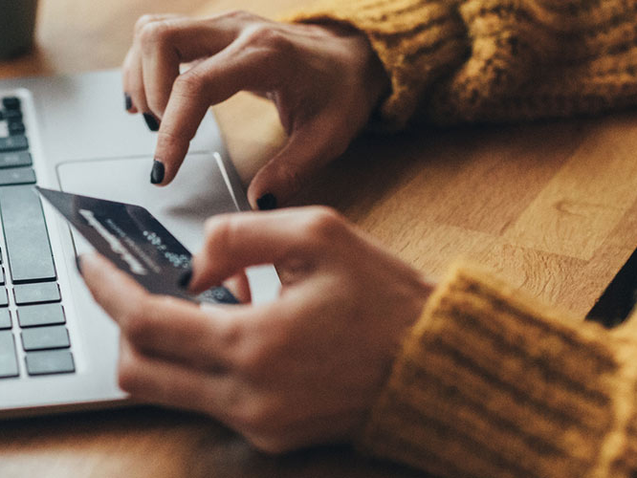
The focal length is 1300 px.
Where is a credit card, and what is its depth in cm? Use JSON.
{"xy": [133, 244], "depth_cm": 55.7}
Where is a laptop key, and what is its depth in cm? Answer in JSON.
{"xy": [26, 234], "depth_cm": 58.9}
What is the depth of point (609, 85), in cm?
70.5
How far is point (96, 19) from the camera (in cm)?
85.2
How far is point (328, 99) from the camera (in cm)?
67.8
